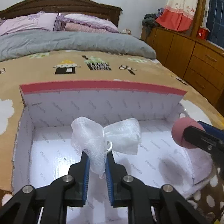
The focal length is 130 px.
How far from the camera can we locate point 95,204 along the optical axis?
13.3 centimetres

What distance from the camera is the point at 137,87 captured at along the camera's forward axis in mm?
190

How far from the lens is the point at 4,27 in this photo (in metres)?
0.78

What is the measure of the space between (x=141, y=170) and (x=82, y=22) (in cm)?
141.9

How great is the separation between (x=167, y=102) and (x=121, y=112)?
9.2 cm

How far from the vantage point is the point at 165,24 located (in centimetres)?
148.8

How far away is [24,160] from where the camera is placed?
0.434ft

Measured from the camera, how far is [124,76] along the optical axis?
1.581 feet

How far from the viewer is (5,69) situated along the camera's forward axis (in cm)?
41.6

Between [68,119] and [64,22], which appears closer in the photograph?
[68,119]

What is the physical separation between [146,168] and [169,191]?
0.13m

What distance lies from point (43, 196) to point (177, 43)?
181.6 cm

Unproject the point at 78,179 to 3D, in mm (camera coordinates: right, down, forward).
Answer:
(-21, 45, 76)

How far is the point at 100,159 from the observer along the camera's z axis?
10.4cm

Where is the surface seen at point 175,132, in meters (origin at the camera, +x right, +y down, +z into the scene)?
(0.080, 0.024, 0.149)

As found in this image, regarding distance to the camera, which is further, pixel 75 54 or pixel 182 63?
pixel 182 63

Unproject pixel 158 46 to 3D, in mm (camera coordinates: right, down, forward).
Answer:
(708, -963, 1662)

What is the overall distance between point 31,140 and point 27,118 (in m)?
0.04

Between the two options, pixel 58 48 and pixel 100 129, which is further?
pixel 58 48

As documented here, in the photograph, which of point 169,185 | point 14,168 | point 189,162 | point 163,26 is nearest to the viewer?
point 169,185

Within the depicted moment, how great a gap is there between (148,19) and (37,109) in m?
2.21

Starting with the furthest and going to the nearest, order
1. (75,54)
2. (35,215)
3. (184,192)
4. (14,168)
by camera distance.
1. (75,54)
2. (184,192)
3. (14,168)
4. (35,215)

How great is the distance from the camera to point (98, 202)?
13.6 centimetres
